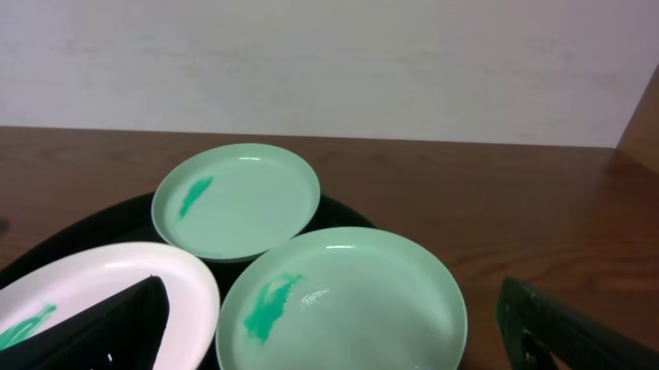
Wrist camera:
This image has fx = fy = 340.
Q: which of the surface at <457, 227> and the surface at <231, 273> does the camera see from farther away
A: The surface at <457, 227>.
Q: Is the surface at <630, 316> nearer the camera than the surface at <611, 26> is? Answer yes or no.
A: Yes.
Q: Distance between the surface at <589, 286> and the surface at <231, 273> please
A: 33.8 cm.
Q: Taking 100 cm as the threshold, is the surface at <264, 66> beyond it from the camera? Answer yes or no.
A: No.
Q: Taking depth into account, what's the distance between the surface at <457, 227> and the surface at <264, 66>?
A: 37.8 cm.
